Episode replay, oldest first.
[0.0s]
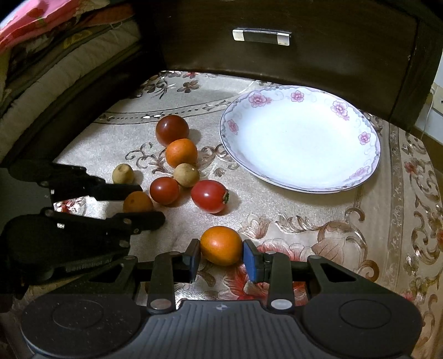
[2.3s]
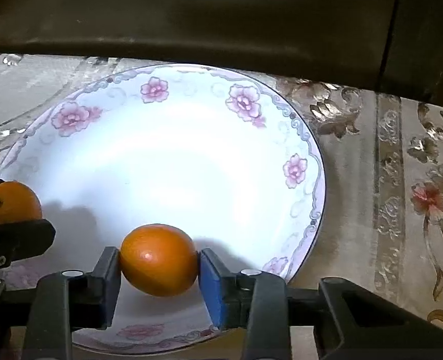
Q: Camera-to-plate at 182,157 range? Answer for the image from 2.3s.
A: 224 mm
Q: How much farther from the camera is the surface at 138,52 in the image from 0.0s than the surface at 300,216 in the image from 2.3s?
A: 183 mm
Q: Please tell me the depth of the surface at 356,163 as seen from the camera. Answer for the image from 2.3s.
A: 223 mm
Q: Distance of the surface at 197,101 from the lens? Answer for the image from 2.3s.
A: 239 mm
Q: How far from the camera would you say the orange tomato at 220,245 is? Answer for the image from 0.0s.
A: 129 mm
